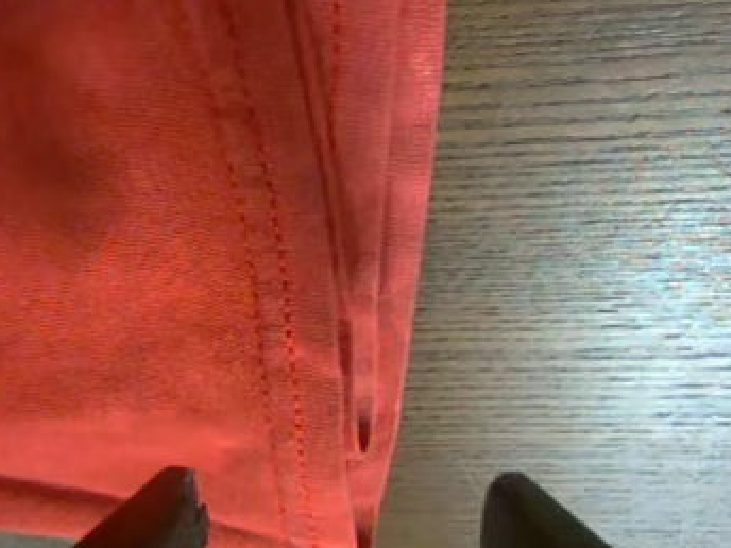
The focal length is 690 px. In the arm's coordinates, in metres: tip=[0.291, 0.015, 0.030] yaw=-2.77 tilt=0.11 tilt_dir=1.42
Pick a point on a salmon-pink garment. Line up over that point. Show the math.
Salmon-pink garment: pixel (52, 88)
Going straight down, the gripper lands at: (350, 358)
Error right in the picture ≈ -0.046 m
Error up in the picture ≈ 0.047 m
Picture right, in the arm's axes = (cos(yaw), sin(yaw)) = (cos(-2.77), sin(-2.77)) = (-0.932, -0.363)
Picture up, in the arm's axes = (-sin(yaw), cos(yaw)) = (0.363, -0.932)
Move = error right × picture right + error up × picture up = -0.046 × (-0.932, -0.363) + 0.047 × (0.363, -0.932) = (0.060, -0.027) m
New position = tip + move = (0.291, 0.015) + (0.060, -0.027) = (0.351, -0.012) m
Distance to move = √(0.060² + (-0.027)²) = 0.066 m
Lined up to begin with (within 0.02 m)? 0.066 ≥ 0.02, so no
